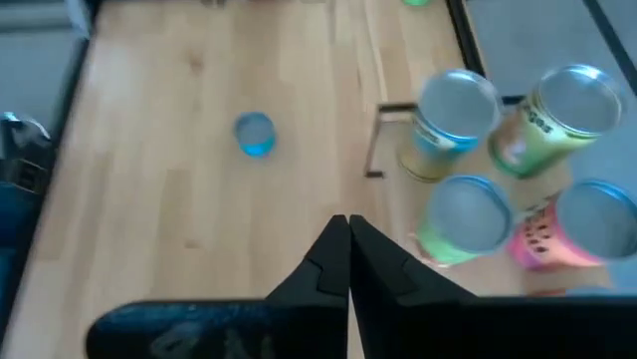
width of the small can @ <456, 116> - 2.3 in
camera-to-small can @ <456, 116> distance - 10.4 in
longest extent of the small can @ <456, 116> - 4.4 in
